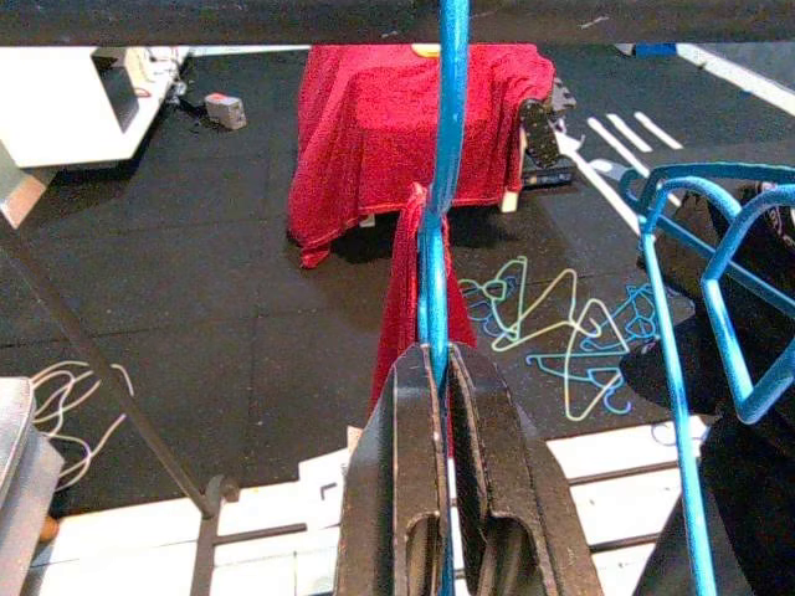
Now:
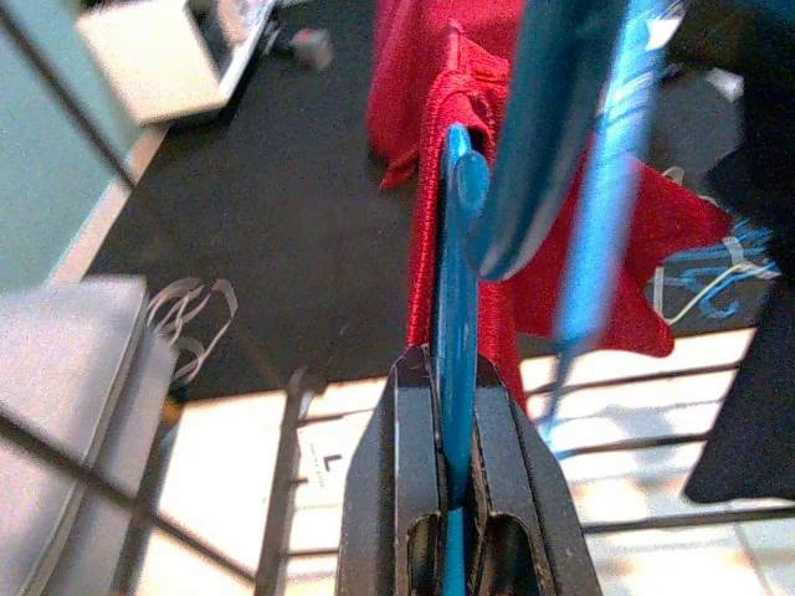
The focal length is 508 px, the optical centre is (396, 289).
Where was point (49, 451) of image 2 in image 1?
out of view
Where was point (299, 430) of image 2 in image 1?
[214, 549]
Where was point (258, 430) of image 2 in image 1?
[160, 547]
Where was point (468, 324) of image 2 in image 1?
moved
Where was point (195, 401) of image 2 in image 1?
[79, 512]
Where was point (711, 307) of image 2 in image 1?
[609, 406]
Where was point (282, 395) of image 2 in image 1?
[189, 502]
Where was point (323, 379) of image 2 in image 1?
[236, 484]
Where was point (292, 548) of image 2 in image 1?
out of view
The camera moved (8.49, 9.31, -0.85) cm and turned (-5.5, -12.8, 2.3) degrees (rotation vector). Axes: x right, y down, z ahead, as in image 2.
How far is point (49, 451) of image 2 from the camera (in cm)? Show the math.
Same point in image 1: out of view, so can't triangulate
Depth: about 38.2 cm
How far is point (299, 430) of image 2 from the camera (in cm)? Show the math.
Same point in image 1: (214, 549)
Lens distortion: small
Corrected for the turn = (214, 549) rotated by (5.5, 12.8, -2.3) degrees = (348, 484)
Shift in y = 484 - 430 = 54 px
Pixels from centre = 484 - 289 = 195 px
Depth = (focal length * move down - pixels from centre * move ahead) / shift = (508 * 9.31 - 195 * (-0.85)) / 54 = (4729.48 - (-165.75)) / 54 = 4895.23 / 54 = 90.7 cm
